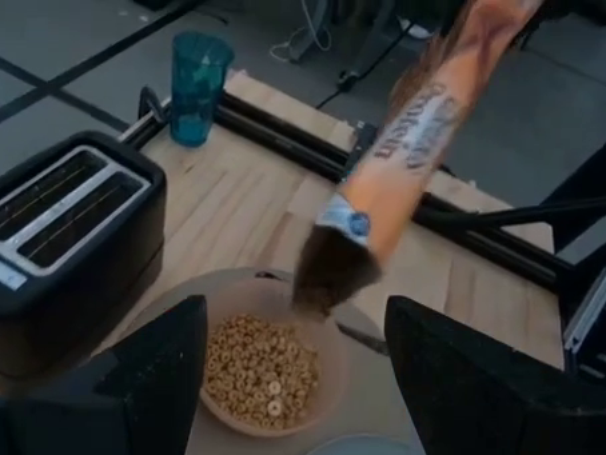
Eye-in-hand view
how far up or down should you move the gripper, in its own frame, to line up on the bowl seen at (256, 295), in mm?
176 mm down

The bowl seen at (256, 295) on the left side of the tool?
yes

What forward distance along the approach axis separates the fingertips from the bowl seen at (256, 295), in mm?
approximately 364 mm

